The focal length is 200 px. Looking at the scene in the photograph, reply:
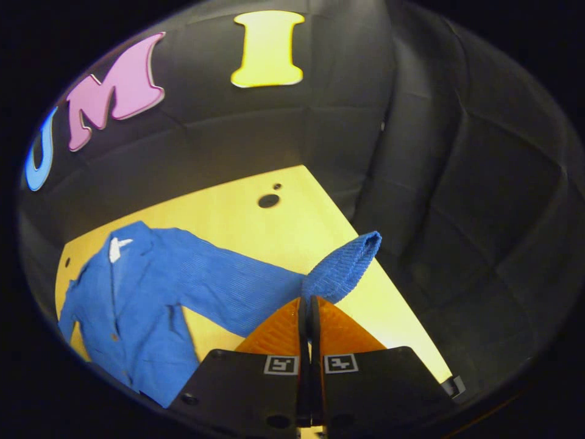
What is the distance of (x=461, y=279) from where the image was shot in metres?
0.451

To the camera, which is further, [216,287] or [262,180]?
[262,180]

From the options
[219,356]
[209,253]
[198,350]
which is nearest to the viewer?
[219,356]

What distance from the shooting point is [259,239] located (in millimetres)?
354

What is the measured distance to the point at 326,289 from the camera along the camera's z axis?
0.159m

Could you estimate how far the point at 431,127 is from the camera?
0.402 meters

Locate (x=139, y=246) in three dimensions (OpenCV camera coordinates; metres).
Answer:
(-0.354, 0.067, 0.344)

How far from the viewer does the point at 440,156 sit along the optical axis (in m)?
0.431

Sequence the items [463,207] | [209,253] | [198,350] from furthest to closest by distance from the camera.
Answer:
[463,207] > [209,253] > [198,350]

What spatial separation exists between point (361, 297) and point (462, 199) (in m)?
0.462

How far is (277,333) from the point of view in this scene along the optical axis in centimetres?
9.2

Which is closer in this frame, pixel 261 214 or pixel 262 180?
pixel 261 214

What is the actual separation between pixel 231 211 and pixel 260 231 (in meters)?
0.111

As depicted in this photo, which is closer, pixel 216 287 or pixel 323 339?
pixel 323 339

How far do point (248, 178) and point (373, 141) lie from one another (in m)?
0.434

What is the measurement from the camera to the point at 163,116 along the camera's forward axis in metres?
0.329

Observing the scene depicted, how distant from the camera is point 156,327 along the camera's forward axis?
0.669 ft

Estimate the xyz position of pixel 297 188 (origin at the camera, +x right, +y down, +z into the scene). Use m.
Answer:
(0.011, -0.090, 0.486)

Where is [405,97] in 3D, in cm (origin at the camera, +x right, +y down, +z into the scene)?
(32.3, -41.6, 39.7)

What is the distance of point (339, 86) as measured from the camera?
40.0 centimetres

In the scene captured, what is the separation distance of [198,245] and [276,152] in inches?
13.80

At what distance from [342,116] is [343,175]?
245 millimetres

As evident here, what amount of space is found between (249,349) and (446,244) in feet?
2.239
